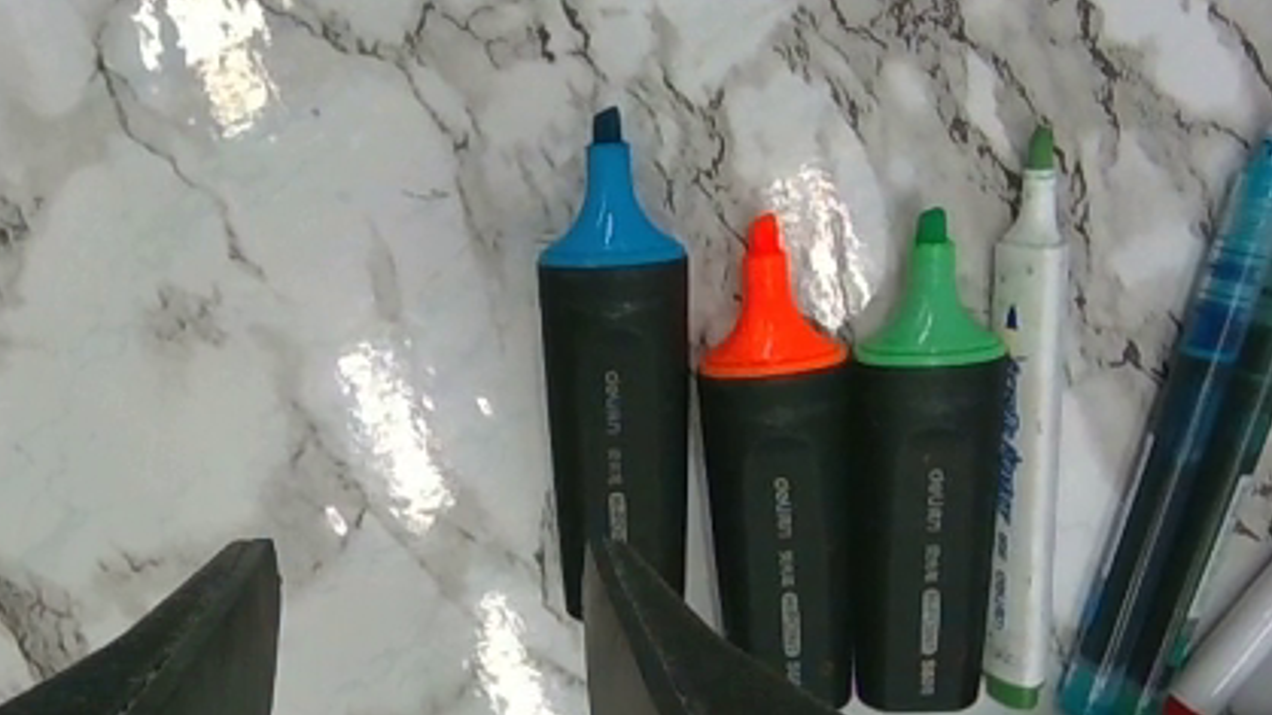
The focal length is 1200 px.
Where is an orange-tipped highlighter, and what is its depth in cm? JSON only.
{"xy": [777, 375], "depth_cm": 21.4}
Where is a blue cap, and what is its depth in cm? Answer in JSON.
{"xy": [613, 235], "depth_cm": 21.2}
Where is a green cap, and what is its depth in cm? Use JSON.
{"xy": [932, 330], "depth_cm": 21.1}
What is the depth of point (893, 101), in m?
0.215
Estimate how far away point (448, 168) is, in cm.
22.7
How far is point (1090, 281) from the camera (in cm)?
22.0
